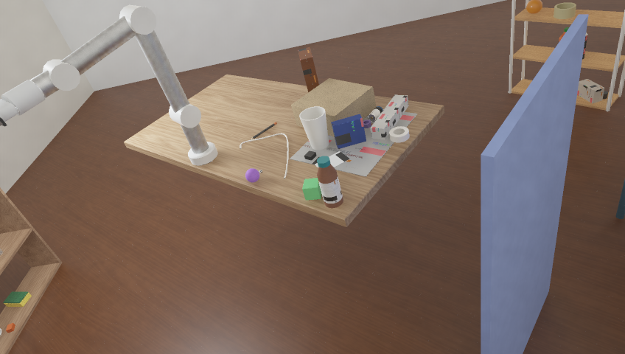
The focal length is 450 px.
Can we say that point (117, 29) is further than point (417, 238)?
No

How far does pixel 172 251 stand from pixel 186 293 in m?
0.306

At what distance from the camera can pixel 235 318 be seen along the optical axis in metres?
1.788

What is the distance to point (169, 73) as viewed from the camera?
1.237 m

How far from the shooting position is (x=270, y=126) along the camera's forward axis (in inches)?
58.50

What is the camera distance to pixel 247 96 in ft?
5.654

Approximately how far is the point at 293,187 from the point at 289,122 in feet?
1.180

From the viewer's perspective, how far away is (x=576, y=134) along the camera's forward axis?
7.224ft

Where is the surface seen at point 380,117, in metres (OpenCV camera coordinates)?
(0.199, -0.174, 1.309)

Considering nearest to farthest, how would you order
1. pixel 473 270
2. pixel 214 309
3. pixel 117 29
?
pixel 117 29 → pixel 473 270 → pixel 214 309

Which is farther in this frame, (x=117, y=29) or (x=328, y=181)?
(x=117, y=29)

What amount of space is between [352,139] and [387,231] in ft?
2.628

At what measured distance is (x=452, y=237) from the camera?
186.7 centimetres

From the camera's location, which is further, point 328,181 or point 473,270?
point 473,270

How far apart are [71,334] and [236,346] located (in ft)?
2.579

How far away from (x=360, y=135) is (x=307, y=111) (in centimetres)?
16.7

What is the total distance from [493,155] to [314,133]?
0.652 metres

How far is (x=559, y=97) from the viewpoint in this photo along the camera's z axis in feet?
3.152

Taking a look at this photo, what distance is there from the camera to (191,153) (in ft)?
4.614

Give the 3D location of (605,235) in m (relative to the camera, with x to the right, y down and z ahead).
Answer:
(1.115, 0.223, 1.703)

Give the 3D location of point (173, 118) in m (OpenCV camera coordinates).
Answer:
(-0.412, -0.174, 1.328)

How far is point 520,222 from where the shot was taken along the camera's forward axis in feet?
3.100

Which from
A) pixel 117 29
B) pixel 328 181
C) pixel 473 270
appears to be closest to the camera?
pixel 328 181
